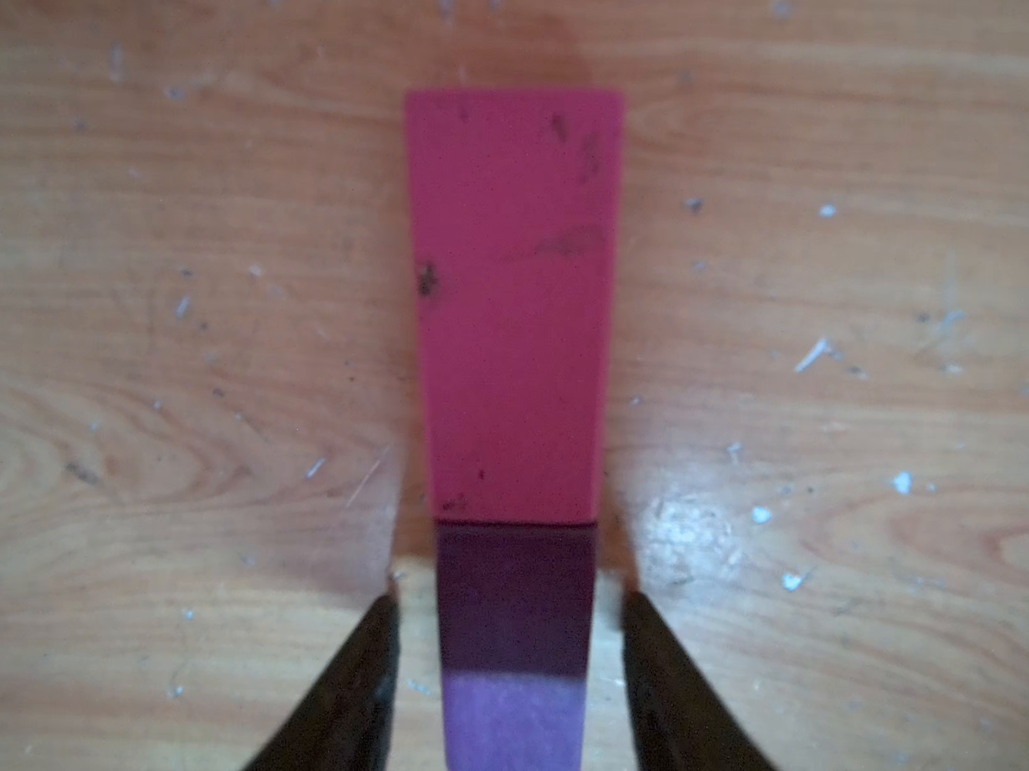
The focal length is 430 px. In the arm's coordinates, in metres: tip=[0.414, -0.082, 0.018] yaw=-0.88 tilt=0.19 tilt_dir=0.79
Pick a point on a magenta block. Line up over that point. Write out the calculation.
Magenta block: pixel (513, 298)
Where the gripper would land: (510, 616)
Gap right in the picture ≈ 0.001 m
Gap up in the picture ≈ 0.067 m
Picture right, in the arm's axes = (cos(yaw), sin(yaw)) = (cos(-0.88), sin(-0.88)) = (0.637, -0.771)
Picture up, in the arm's axes = (-sin(yaw), cos(yaw)) = (0.771, 0.637)
Move = gap right × picture right + gap up × picture up = 0.001 × (0.637, -0.771) + 0.067 × (0.771, 0.637) = (0.052, 0.042) m
Target = tip + move = (0.414, -0.082) + (0.052, 0.042) = (0.466, -0.040) m
Distance to move = √(0.052² + 0.042²) = 0.067 m
Lined up before moving (within 0.02 m)? 0.067 ≥ 0.02, so no
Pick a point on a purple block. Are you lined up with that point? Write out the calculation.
Purple block: pixel (513, 640)
Where the gripper would land: (510, 616)
Gap right in the picture ≈ 0.001 m
Gap up in the picture ≈ 0.009 m (as if seen from straight overhead; perspective puts the point's pixel below the landing spot)
Picture right, in the arm's axes = (cos(yaw), sin(yaw)) = (cos(-0.88), sin(-0.88)) = (0.637, -0.771)
Picture up, in the arm's axes = (-sin(yaw), cos(yaw)) = (0.771, 0.637)
Move = gap right × picture right + gap up × picture up = 0.001 × (0.637, -0.771) + 0.009 × (0.771, 0.637) = (0.008, 0.005) m
Target = tip + move = (0.414, -0.082) + (0.008, 0.005) = (0.422, -0.077) m
Distance to move = √(0.008² + 0.005²) = 0.009 m
Lined up (within 0.02 m)? 0.009 < 0.02, so yes
